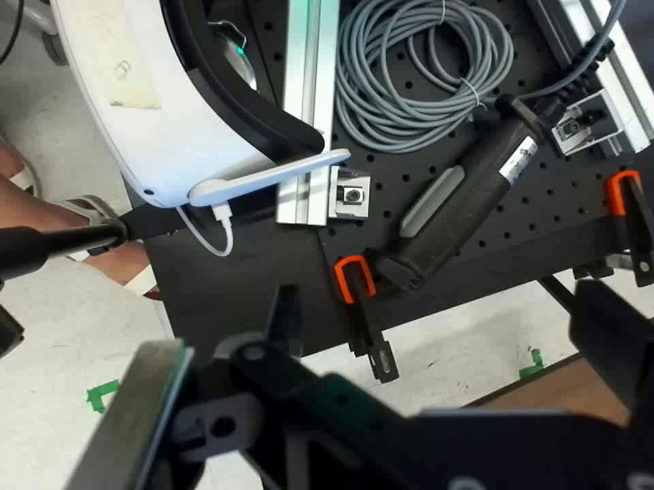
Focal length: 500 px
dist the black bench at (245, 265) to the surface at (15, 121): 39.8 inches
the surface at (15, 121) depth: 46.5 inches
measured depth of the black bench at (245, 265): 17.7 inches
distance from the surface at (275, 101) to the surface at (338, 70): 2.3 inches
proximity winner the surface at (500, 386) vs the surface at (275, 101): the surface at (275, 101)
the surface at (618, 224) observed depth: 18.7 inches
